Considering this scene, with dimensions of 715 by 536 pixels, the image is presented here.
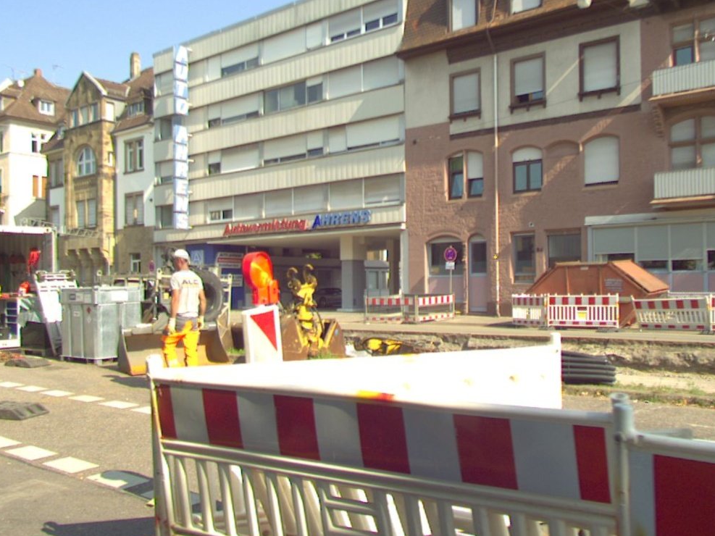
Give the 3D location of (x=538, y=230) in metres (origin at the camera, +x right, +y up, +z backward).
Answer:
(7.32, 1.46, -29.55)

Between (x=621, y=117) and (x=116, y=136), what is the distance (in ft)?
109

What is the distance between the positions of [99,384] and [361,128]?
1062 inches

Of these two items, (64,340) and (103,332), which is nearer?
(103,332)

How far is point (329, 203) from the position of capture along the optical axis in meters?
36.8

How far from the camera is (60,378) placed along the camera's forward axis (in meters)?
10.9

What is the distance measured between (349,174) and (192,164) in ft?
41.8

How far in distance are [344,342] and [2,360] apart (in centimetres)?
646

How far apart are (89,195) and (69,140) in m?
4.62

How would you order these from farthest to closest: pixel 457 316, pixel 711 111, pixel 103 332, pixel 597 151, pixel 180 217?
pixel 180 217
pixel 457 316
pixel 597 151
pixel 711 111
pixel 103 332

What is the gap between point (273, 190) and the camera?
39010mm

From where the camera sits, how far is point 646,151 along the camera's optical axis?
88.5ft

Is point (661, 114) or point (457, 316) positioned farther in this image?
point (457, 316)

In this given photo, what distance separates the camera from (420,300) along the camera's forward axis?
30433mm

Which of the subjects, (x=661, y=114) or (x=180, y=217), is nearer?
(x=661, y=114)

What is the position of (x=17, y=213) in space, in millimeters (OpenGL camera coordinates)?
(-28432, 4438, -59270)

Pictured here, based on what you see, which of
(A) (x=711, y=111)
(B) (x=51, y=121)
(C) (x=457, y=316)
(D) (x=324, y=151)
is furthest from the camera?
(B) (x=51, y=121)

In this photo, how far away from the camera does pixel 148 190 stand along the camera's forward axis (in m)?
46.5

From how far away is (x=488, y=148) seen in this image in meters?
31.0

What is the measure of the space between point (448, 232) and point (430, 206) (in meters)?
1.55

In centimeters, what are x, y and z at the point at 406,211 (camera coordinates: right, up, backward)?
(221, 255, -3364)

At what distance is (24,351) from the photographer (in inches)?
545

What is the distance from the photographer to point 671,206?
83.9ft
